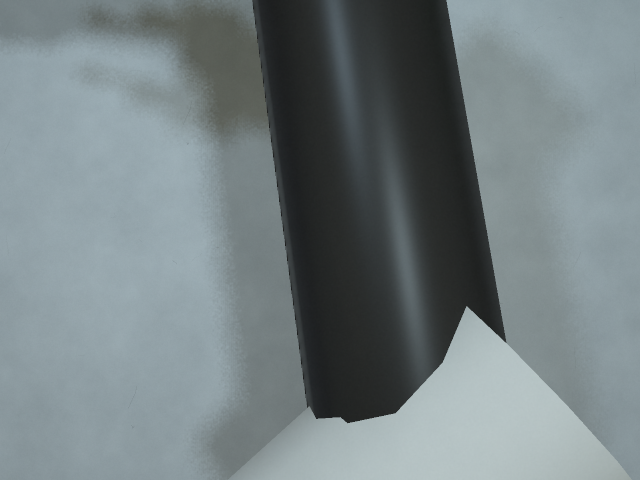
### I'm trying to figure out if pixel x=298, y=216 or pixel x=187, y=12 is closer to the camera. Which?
Pixel x=298, y=216

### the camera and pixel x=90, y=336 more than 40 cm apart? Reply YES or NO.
YES

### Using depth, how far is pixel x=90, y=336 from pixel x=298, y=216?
41.6 cm

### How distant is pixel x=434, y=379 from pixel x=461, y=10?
44.8 cm

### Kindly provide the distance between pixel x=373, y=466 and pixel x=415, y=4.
12.7 cm

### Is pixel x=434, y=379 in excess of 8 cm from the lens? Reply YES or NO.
YES

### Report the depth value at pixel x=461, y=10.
53.5 cm

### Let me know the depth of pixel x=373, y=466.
15.7 cm

